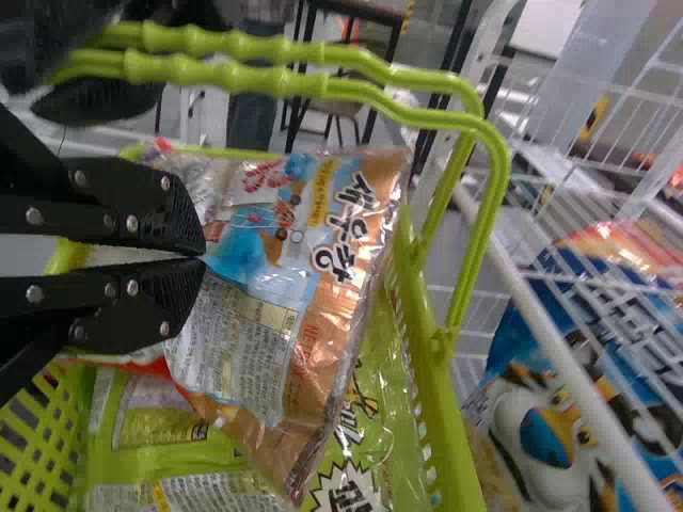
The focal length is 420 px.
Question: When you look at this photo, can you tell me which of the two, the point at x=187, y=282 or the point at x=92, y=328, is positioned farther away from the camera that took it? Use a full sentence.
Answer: Given the point at x=187, y=282 and the point at x=92, y=328, the farther one from the lens is the point at x=187, y=282.

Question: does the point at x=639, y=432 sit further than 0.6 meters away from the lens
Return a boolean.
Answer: False

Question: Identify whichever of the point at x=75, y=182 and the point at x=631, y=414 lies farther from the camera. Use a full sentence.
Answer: Between the point at x=631, y=414 and the point at x=75, y=182, the one that lies farther from the camera is the point at x=631, y=414.

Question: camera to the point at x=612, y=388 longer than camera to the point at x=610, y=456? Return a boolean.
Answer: True

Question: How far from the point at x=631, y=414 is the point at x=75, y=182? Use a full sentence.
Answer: The distance separating the point at x=75, y=182 and the point at x=631, y=414 is roughly 0.386 meters.

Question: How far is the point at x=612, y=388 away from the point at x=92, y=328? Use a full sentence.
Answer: A string stretched from the point at x=612, y=388 to the point at x=92, y=328 would measure 0.372 meters.

